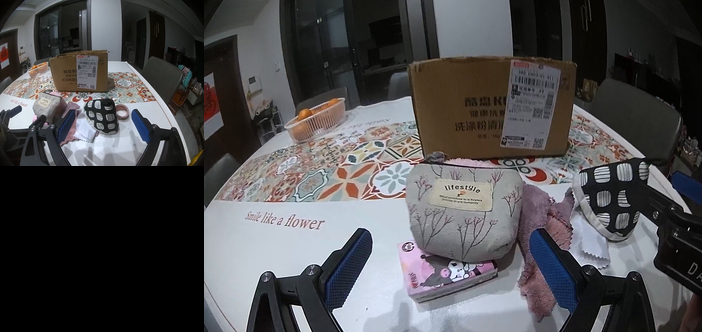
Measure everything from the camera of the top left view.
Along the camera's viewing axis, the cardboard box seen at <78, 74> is 27 cm out.
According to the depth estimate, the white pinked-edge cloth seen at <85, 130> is 16 cm from the camera.
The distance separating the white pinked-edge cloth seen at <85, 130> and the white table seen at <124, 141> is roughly 9 cm.
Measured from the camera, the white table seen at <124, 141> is 15 cm away.
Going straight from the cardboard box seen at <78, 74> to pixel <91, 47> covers 134 cm.
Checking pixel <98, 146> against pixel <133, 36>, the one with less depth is pixel <98, 146>.
